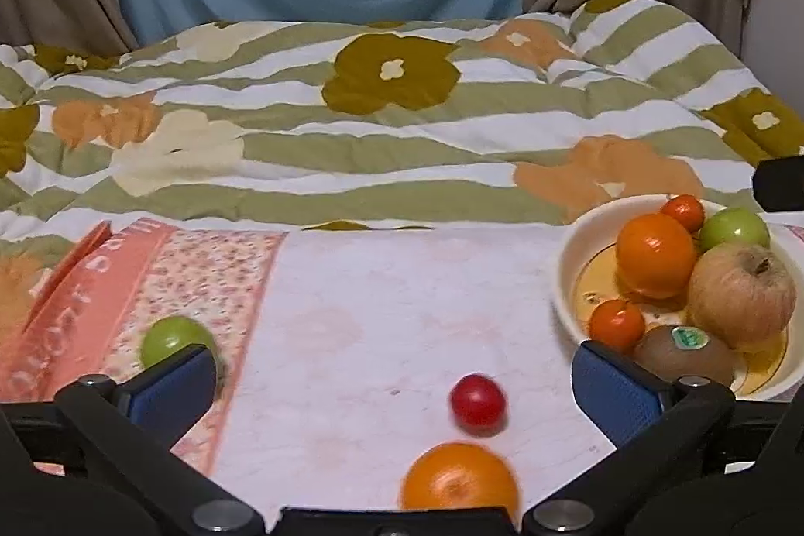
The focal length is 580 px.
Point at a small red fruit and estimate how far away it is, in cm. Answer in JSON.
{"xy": [479, 403], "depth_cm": 31.1}
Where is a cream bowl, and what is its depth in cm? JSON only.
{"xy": [570, 258], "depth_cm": 39.4}
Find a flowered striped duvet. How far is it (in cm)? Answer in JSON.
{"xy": [403, 130], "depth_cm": 93.7}
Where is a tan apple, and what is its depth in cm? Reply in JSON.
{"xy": [742, 294], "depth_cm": 29.6}
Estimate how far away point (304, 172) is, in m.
0.888
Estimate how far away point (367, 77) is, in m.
1.055
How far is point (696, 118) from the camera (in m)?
0.867
